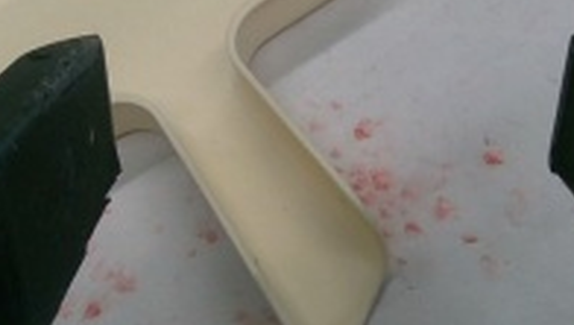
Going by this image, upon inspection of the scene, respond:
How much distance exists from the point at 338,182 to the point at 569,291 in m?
0.057

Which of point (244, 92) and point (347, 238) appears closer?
point (347, 238)

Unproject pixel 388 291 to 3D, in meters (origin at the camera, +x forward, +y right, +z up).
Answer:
(0.145, 0.023, -0.029)

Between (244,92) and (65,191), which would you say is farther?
(244,92)

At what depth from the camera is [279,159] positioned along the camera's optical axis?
6.44 inches

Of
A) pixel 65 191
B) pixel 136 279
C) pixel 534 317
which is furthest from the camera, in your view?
pixel 136 279

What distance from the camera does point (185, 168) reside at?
0.168 meters

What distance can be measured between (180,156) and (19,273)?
0.094 m

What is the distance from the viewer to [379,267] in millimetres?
147

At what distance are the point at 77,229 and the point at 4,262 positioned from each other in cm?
1.8

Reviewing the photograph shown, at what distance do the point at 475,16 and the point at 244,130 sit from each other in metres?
0.071

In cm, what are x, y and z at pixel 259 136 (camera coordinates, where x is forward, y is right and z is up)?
(16.8, -0.7, 0.7)

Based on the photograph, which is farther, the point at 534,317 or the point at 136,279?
the point at 136,279

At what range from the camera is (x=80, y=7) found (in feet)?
0.656

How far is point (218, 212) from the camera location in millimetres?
153

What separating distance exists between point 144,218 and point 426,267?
7.1 centimetres

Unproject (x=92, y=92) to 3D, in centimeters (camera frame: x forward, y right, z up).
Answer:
(9.8, -3.0, 1.1)

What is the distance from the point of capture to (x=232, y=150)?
16.7 centimetres

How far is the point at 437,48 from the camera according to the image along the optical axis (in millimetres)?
169

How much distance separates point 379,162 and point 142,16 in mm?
89

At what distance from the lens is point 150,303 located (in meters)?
0.154

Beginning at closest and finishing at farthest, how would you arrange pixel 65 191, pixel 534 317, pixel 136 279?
pixel 65 191 < pixel 534 317 < pixel 136 279

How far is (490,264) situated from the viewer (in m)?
0.143
